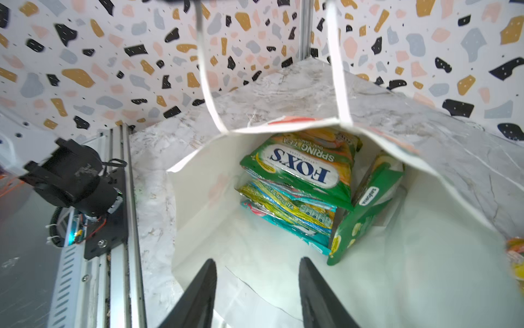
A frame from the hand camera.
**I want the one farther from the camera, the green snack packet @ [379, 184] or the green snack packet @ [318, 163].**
green snack packet @ [318, 163]

